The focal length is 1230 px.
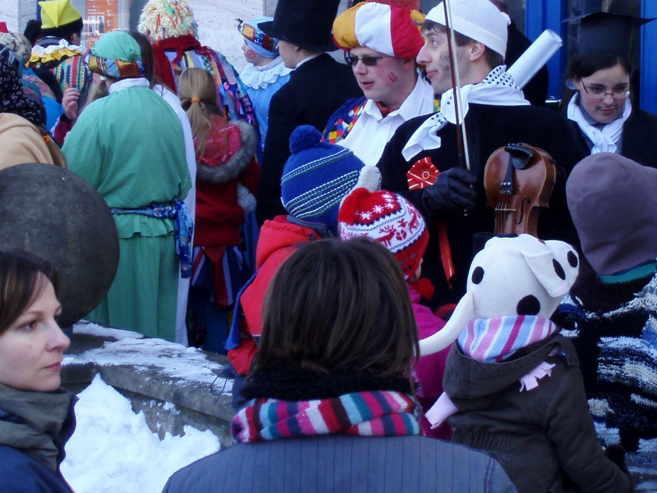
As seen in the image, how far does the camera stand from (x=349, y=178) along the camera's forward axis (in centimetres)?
351

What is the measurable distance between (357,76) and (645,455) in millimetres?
2281

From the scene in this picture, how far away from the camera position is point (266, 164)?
5.82 m

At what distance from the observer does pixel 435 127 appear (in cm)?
415

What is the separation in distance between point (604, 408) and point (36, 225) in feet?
7.75

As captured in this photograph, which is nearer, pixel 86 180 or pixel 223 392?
pixel 223 392

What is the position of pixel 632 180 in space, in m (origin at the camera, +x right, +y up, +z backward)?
(0.76, 0.17, -3.07)

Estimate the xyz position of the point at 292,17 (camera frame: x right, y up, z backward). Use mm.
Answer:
(-181, 1154, -6127)

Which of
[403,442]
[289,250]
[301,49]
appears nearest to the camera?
[403,442]

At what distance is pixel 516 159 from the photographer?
3552 mm

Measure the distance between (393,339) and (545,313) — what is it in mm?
994

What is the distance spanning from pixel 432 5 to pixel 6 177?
3.48m

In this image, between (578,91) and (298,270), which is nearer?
(298,270)

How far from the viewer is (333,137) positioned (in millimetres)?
5365

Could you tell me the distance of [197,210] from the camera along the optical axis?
20.8 feet

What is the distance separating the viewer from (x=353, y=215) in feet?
10.5

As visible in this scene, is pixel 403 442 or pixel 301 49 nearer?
pixel 403 442

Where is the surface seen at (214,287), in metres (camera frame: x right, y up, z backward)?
(-0.60, -0.22, -6.52)

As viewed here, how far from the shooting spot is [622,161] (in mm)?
3097

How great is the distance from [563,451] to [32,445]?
118 cm

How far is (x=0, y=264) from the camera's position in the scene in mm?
2297

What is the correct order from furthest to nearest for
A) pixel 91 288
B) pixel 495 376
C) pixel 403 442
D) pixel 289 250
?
pixel 91 288
pixel 289 250
pixel 495 376
pixel 403 442

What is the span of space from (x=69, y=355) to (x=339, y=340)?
302 cm
